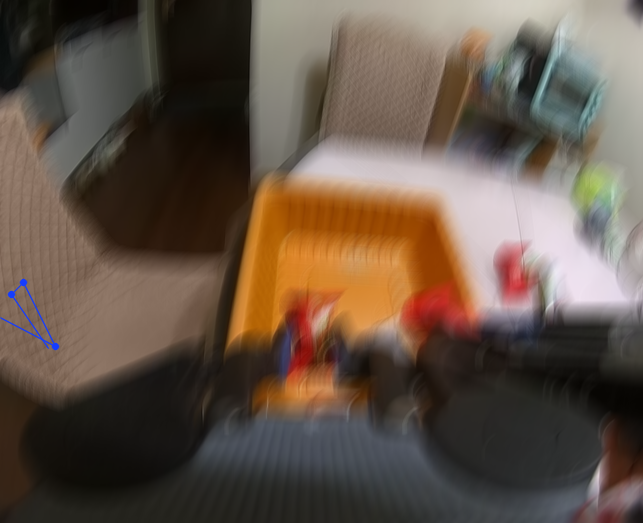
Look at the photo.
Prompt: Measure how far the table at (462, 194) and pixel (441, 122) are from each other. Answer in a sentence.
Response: Going straight from the table at (462, 194) to pixel (441, 122) covers 705 millimetres.

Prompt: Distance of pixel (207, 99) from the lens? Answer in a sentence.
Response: The estimated depth of pixel (207, 99) from the camera is 2409 millimetres.

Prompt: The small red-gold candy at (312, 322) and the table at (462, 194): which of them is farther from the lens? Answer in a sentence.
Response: In this photo, of the small red-gold candy at (312, 322) and the table at (462, 194), the more distant one is the table.

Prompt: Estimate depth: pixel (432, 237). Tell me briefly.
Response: Measured from the camera, pixel (432, 237) is 329 millimetres away.

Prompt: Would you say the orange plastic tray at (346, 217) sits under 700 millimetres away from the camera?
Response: Yes

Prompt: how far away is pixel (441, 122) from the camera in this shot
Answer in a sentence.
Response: Relative to the camera, pixel (441, 122) sits at a depth of 1010 millimetres.

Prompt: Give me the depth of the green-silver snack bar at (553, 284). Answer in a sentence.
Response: The green-silver snack bar at (553, 284) appears at a camera distance of 334 millimetres.

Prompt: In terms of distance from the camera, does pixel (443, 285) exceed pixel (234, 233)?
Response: No

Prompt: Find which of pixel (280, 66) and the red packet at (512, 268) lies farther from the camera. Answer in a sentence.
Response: Of pixel (280, 66) and the red packet at (512, 268), the more distant from the viewpoint is pixel (280, 66).

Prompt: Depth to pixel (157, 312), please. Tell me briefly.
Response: Pixel (157, 312) is at a depth of 625 millimetres.

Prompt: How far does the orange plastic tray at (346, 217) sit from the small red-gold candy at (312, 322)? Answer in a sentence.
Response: The actual distance between the small red-gold candy at (312, 322) and the orange plastic tray at (346, 217) is close to 208 millimetres.

